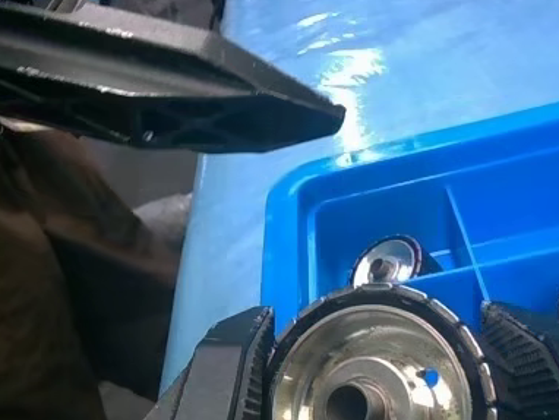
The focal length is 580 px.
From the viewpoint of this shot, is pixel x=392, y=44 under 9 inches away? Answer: No
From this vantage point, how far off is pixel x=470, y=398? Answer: The depth is 3.0 inches.
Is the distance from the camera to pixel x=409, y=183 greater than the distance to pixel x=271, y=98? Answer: Yes
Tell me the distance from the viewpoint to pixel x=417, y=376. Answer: About 3.2 inches.
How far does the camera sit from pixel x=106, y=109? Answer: About 4.1 inches.
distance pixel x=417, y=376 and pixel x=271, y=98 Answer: It's about 2.1 inches.
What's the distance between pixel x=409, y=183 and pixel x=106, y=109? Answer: Around 6.0 inches, point to point.
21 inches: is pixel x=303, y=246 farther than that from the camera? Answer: No
